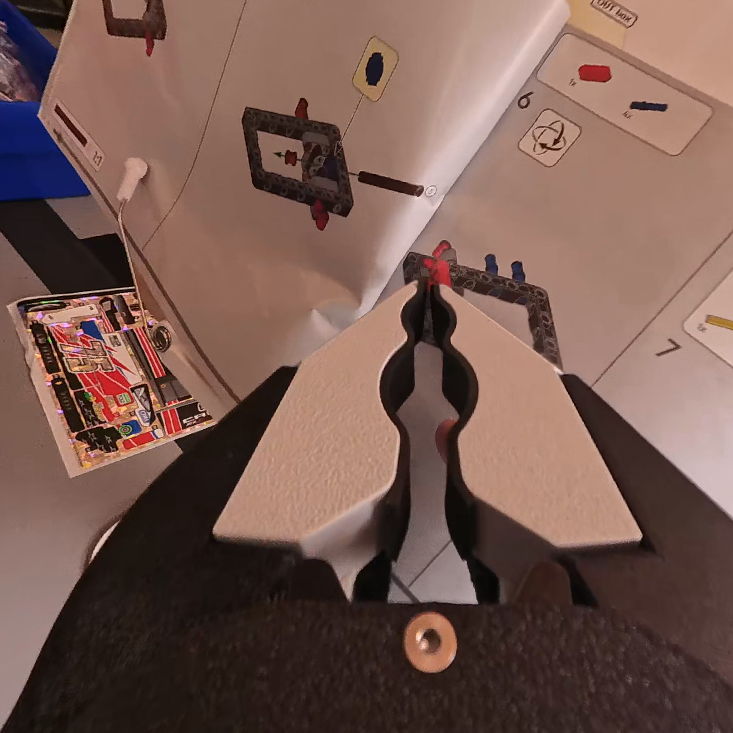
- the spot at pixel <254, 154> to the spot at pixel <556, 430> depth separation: 110mm.
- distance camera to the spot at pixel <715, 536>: 60mm.
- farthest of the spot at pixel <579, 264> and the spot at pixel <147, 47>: The spot at pixel <147, 47>.
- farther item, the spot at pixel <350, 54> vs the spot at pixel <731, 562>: The spot at pixel <350, 54>.
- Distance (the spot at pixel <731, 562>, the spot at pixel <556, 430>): 30mm.
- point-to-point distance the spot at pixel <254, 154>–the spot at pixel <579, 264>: 138mm.
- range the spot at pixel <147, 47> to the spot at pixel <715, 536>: 284mm.
